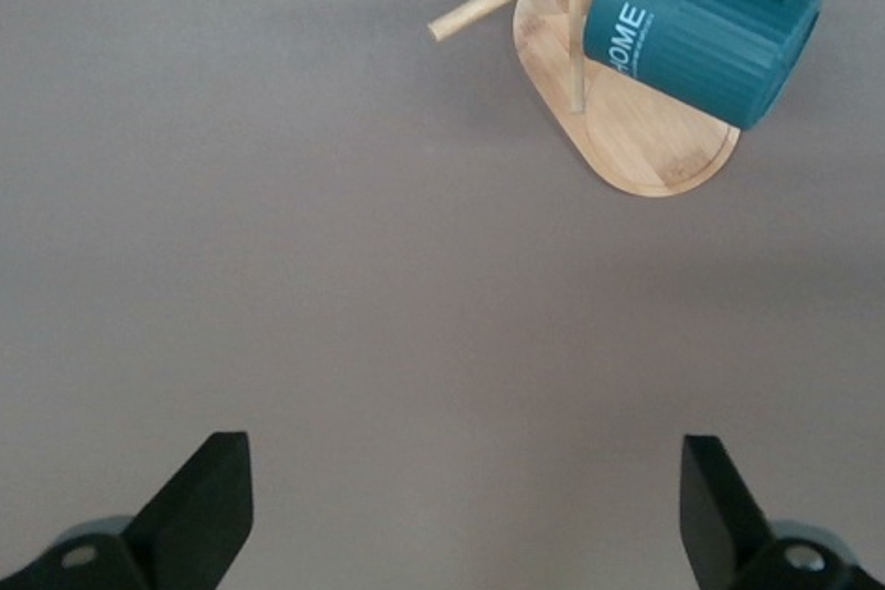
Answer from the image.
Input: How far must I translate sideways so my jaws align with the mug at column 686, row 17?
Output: Estimate: 9.5 centimeters to the right.
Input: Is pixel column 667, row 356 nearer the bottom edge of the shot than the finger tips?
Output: No.
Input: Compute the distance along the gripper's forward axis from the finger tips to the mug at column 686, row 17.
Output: Estimated 20.1 centimeters.
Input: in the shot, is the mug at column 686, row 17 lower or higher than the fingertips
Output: In the shot, the mug at column 686, row 17 appears higher than the fingertips.
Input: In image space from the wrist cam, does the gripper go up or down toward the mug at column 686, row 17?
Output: Direction: up.
